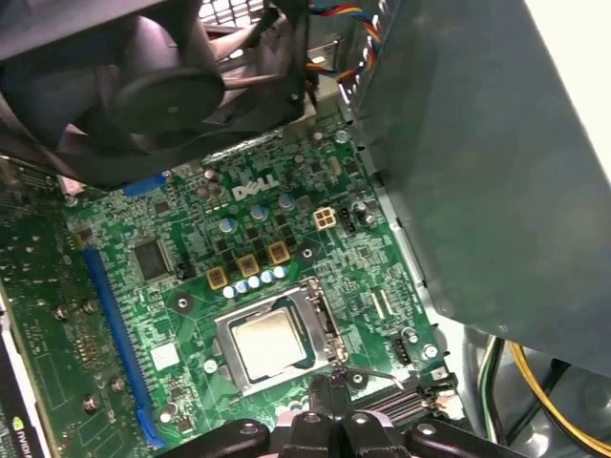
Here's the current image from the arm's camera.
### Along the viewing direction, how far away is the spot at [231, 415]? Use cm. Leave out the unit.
20.8

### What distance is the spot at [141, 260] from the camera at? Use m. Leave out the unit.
0.213

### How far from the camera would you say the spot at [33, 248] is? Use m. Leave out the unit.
0.164

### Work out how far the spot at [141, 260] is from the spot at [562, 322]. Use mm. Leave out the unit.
197

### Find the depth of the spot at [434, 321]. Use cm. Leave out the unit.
22.4

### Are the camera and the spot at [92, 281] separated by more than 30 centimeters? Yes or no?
No

